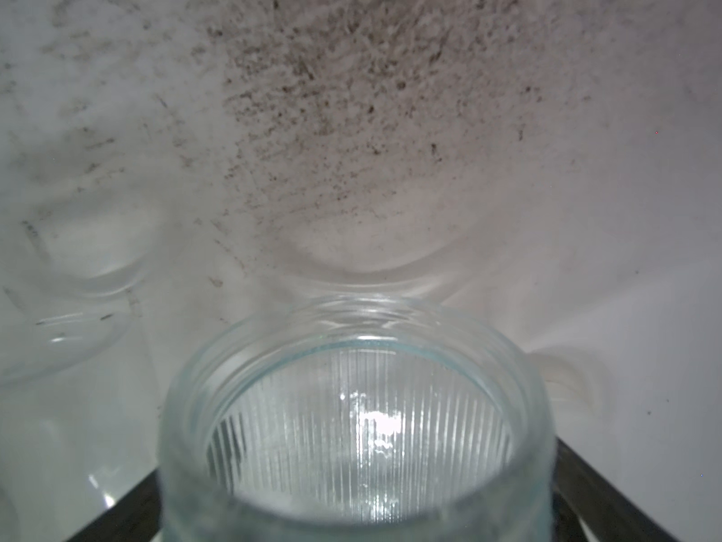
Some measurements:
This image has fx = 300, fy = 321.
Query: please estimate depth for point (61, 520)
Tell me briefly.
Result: The estimated depth of point (61, 520) from the camera is 13.2cm.
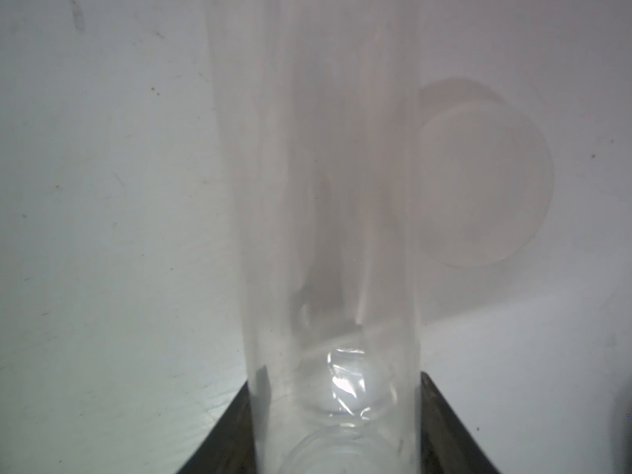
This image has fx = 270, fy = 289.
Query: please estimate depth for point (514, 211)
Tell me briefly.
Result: The estimated depth of point (514, 211) from the camera is 10.1cm.
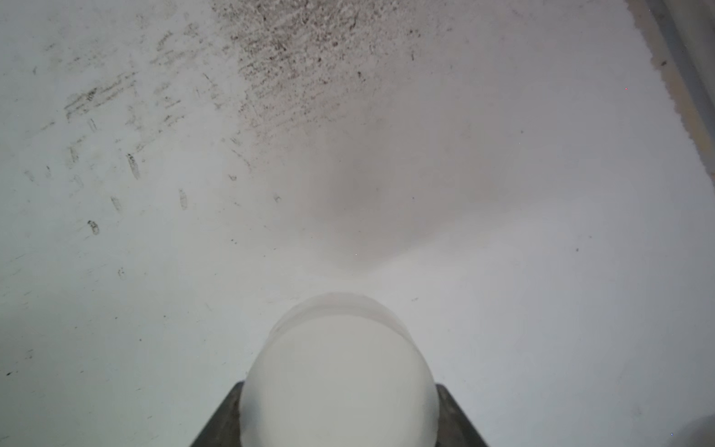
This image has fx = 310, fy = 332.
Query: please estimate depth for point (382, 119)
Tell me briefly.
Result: The estimated depth of point (382, 119) from the camera is 16.0cm.
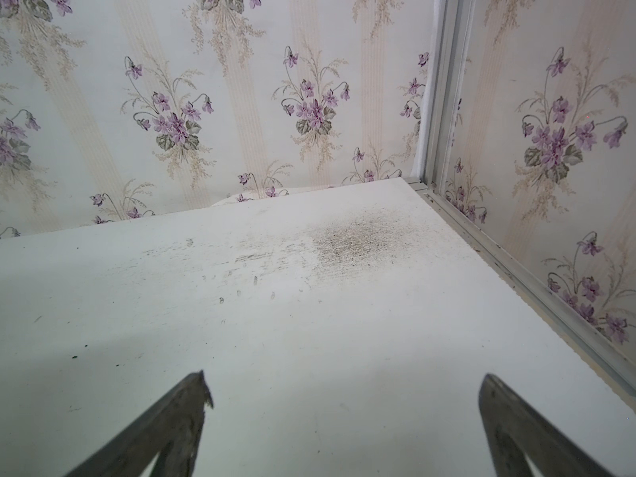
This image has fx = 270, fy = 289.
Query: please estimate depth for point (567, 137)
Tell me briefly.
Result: The estimated depth of point (567, 137) from the camera is 27.1cm.
